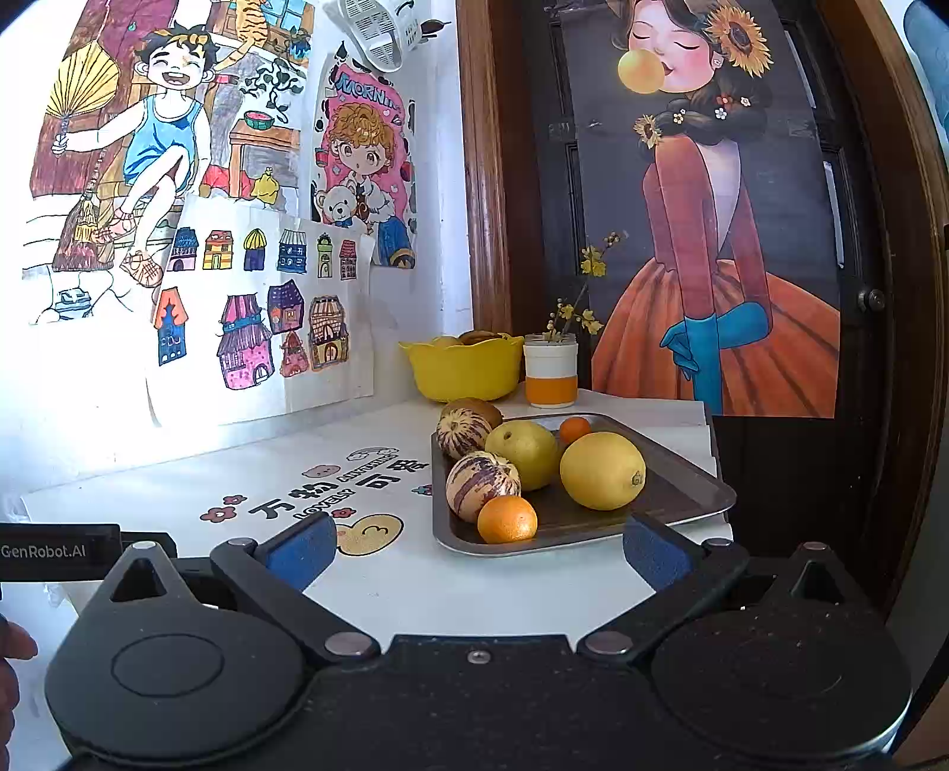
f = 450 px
In this picture, how far from the camera is the poster @ 712,238?
=> about 0.766 m
Does a 0.1 m opening suffice to grasp the big lemon @ 602,470 across its width?
=> yes
So how far is the big lemon @ 602,470 from the yellow pear-like fruit @ 525,452?
=> about 0.057 m
Say the depth of the yellow pear-like fruit @ 525,452.
=> about 0.299 m
Which is nearer to the camera, would you say: the big lemon @ 602,470 or the yellow bowl @ 463,368?
=> the big lemon
